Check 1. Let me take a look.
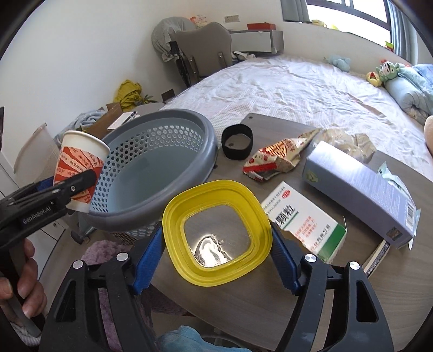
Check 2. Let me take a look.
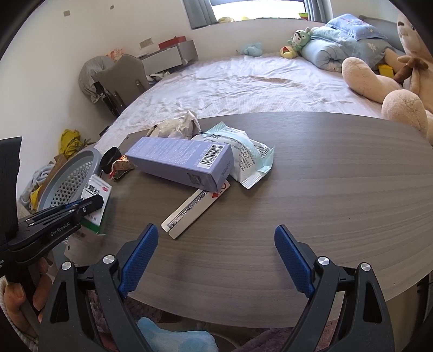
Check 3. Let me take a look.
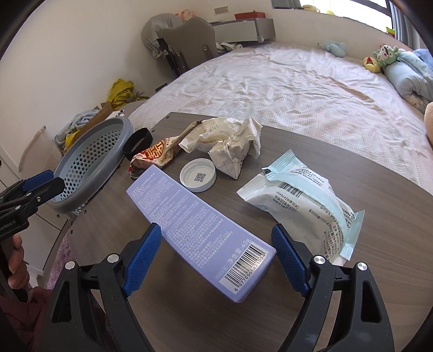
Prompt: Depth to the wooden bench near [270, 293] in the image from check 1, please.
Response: 11.5cm

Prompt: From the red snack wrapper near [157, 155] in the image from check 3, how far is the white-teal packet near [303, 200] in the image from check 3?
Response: 18.4cm

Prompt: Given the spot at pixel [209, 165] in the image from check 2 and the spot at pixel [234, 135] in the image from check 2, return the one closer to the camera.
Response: the spot at pixel [209, 165] in the image from check 2

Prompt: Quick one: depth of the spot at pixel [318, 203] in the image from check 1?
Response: 15.9cm

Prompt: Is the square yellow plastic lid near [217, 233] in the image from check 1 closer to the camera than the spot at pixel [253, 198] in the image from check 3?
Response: no

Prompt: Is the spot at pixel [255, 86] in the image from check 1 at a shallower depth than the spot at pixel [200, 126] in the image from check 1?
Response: no

